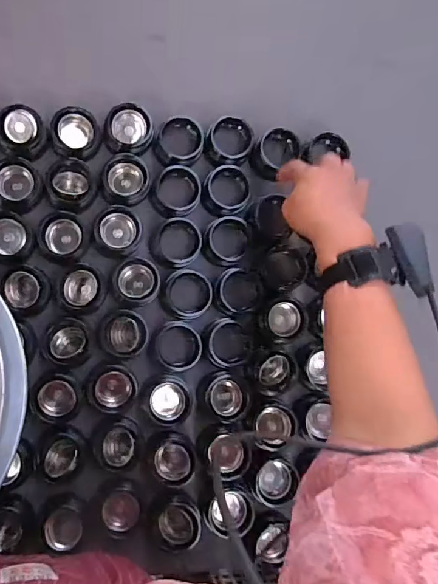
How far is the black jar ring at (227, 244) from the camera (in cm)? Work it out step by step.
Endpoints: (227, 216), (227, 266)
True span ~ 6.7 cm
Span in the image = 266 - 216 = 50 px
Focal length ~ 430 px
Distance from the camera = focal length * true span / span in the image = 430 * 6.7 / 50 = 57.6 cm
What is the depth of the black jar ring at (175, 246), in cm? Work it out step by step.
Endpoints: (150, 243), (201, 243)
True span ~ 6.8 cm
Span in the image = 201 - 150 = 51 px
Distance from the camera = focal length * true span / span in the image = 430 * 6.8 / 51 = 57.3 cm
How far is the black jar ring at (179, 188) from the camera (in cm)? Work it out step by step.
Endpoints: (176, 165), (176, 216)
True span ~ 6.8 cm
Span in the image = 216 - 165 = 51 px
Distance from the camera = focal length * true span / span in the image = 430 * 6.8 / 51 = 57.3 cm
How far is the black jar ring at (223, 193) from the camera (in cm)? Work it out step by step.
Endpoints: (226, 165), (226, 215)
True span ~ 6.8 cm
Span in the image = 215 - 165 = 50 px
Distance from the camera = focal length * true span / span in the image = 430 * 6.8 / 50 = 58.5 cm
